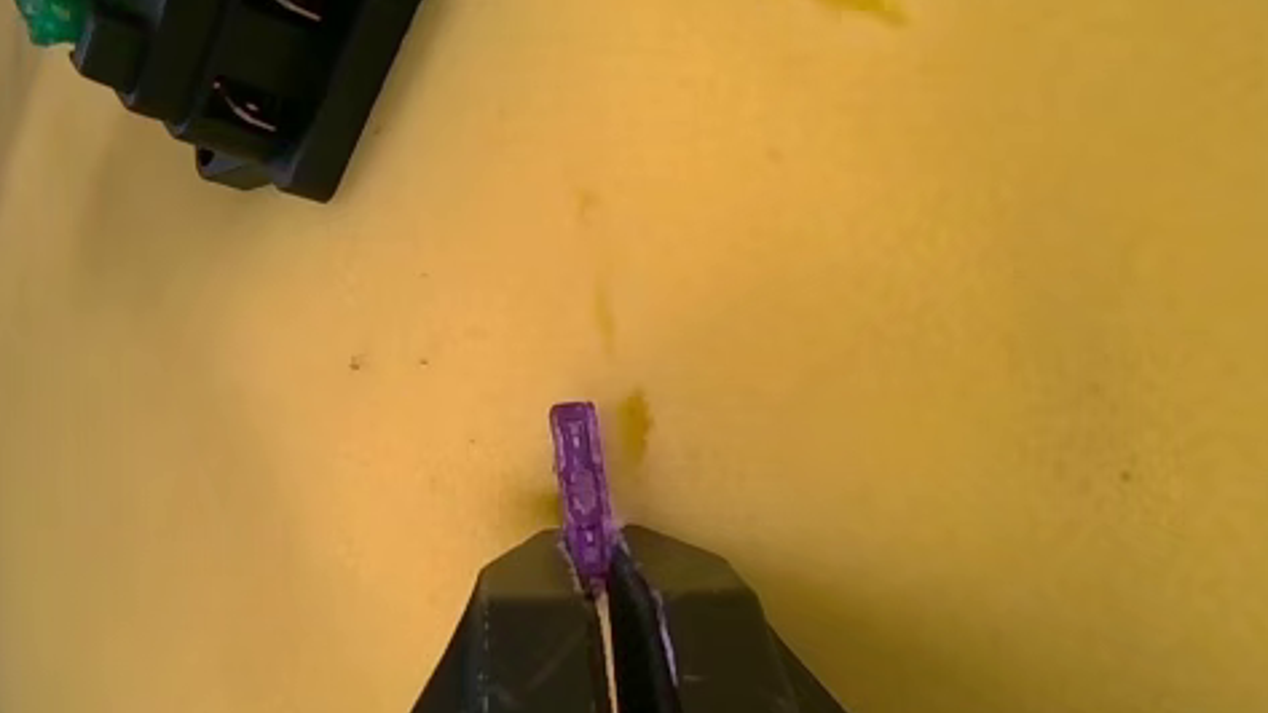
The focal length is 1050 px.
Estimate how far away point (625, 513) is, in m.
0.103
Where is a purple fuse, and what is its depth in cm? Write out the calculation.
Location: (575, 483)
Edges: (573, 404), (597, 593)
Apparent size = √((597 - 573)² + (593 - 404)²) = 191 px
True size ≈ 1.8 cm
Distance = focal length · true size / apparent size = 1050 · 1.8 / 191 = 9.9 cm
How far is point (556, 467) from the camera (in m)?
0.104
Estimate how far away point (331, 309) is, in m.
0.143
